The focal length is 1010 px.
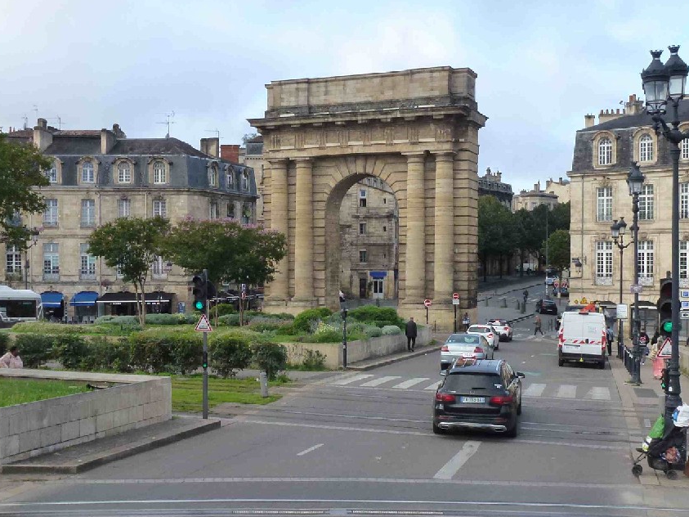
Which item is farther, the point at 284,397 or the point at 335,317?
the point at 335,317

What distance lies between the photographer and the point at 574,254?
59.2m

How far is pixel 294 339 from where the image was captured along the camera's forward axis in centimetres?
3870

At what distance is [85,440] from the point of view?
18.2m

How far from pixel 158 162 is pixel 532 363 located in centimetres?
3819

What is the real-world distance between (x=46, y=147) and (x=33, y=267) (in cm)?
879

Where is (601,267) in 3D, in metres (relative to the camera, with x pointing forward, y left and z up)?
(59.22, -15.09, -0.56)

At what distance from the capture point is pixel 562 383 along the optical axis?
34073mm

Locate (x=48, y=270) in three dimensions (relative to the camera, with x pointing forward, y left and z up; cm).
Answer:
(7230, 2128, -86)

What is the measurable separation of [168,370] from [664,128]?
61.6 ft

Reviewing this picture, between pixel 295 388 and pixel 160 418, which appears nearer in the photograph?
pixel 160 418

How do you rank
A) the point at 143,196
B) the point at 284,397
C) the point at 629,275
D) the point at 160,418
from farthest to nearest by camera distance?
1. the point at 143,196
2. the point at 629,275
3. the point at 284,397
4. the point at 160,418

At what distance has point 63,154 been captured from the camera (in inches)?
2866

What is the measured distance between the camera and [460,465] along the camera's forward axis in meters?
17.1

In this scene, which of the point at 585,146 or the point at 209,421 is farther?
the point at 585,146

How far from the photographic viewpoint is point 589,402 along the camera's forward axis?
28261 millimetres

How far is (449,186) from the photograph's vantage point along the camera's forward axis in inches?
2372

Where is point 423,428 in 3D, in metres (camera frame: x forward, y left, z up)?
(21.81, -1.73, -3.69)

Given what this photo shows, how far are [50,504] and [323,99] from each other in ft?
167

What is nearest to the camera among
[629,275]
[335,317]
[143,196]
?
[335,317]

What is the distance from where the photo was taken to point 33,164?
26101 millimetres

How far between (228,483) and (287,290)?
160 feet

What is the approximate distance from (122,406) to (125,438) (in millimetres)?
821
